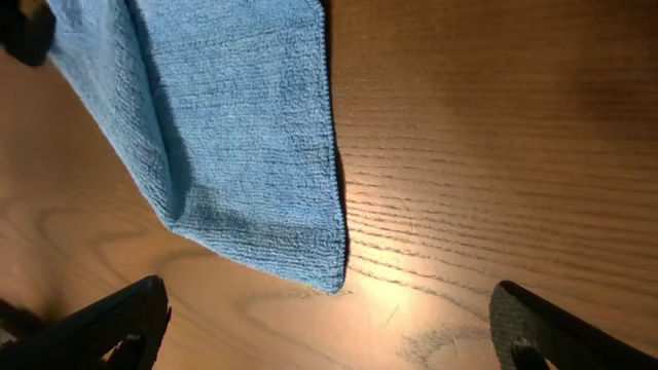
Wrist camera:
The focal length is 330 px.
What's the camera depth reading for the point at (320, 32) (cm)?

Around 17.3 centimeters.

Depth estimate for the point at (634, 134), please. Measure in cm.

Around 12.8 centimeters.

the point at (369, 347) further from lens than the point at (37, 243)
Yes or no?

No.

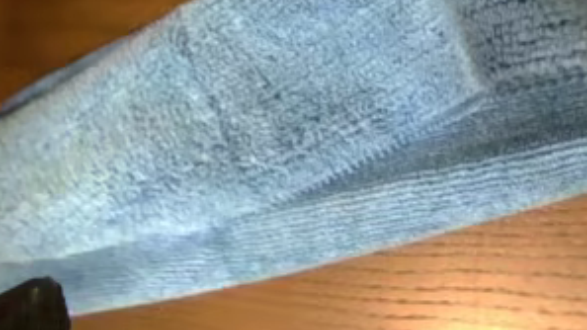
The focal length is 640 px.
What's the camera depth reading for the point at (394, 60) (cm)?

Around 18.5 centimeters.

Depth estimate for the point at (16, 210), please. Measure in cm.

Around 27.0 centimeters.

the point at (372, 80) further from lens than the point at (24, 34)
Yes or no?

No.

